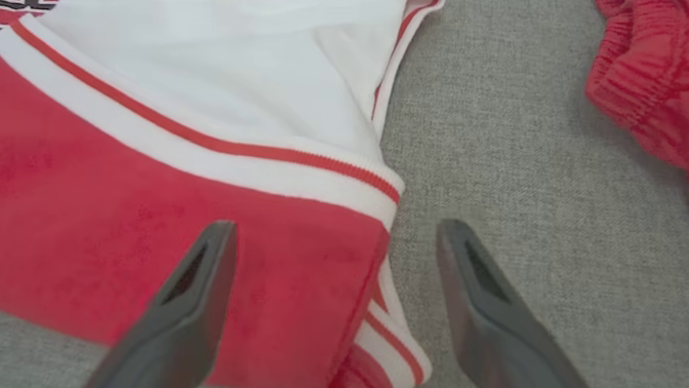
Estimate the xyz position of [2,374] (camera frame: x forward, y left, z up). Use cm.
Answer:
(13.0, 8.8, -4.6)

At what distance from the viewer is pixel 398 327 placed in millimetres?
122

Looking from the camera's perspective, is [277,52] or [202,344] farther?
[277,52]

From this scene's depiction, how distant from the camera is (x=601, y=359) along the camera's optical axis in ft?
0.42

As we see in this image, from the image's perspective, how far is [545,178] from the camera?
0.504 feet

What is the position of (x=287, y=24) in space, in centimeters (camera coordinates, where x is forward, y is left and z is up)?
(17.5, 2.0, 6.0)

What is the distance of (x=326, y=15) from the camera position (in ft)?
0.58

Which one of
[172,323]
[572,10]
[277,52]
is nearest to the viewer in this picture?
[172,323]

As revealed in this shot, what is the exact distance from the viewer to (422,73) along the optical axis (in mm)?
179

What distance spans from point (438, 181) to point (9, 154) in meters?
0.13

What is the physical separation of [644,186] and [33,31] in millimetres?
203

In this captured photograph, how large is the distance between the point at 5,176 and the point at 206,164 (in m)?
0.06

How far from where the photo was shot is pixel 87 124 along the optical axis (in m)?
0.15

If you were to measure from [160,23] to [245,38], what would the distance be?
0.03 meters

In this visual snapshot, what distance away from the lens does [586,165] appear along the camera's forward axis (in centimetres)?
15.6

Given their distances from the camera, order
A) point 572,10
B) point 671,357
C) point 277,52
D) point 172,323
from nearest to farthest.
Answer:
point 172,323
point 671,357
point 277,52
point 572,10

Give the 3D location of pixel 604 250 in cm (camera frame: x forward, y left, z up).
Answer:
(14.1, -7.3, -1.6)

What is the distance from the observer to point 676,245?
0.14 m

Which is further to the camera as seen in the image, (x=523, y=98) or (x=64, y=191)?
(x=523, y=98)

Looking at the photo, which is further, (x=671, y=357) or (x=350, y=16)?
(x=350, y=16)

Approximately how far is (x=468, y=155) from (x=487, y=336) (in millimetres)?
88

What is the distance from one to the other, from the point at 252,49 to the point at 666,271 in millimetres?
140

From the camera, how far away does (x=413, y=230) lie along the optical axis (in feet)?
0.48
